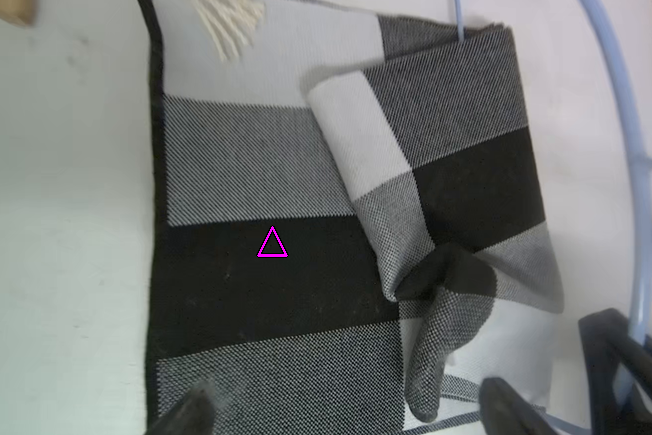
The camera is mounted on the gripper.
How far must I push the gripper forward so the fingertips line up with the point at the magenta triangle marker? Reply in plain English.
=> The forward distance from the fingertips along the gripper's axis to the point at the magenta triangle marker is 12.5 centimetres.
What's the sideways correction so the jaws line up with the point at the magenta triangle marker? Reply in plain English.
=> The off-center distance of the point at the magenta triangle marker from the gripper centerline is 5.3 centimetres to the left.
